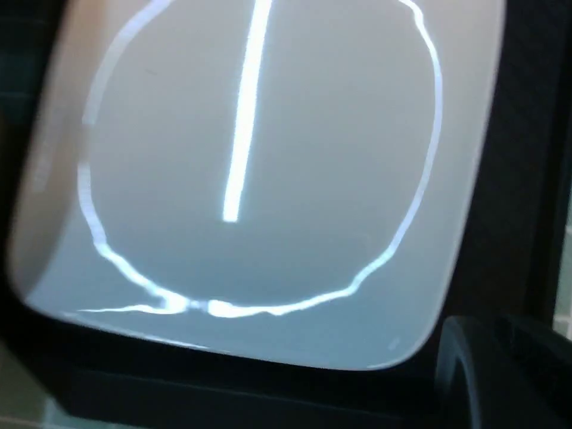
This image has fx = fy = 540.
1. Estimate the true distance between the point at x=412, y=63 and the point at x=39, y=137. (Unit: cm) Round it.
22 centimetres.
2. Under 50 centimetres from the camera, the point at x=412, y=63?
Yep.
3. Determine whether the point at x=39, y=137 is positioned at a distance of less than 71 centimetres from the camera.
Yep.
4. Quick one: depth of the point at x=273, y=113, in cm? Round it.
31 centimetres.
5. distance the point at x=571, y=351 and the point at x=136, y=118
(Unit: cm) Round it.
28 centimetres.
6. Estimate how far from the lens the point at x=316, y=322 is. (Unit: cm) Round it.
29 centimetres.
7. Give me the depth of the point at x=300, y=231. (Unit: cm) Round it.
31 centimetres.
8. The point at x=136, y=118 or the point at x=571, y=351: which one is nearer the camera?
The point at x=571, y=351.
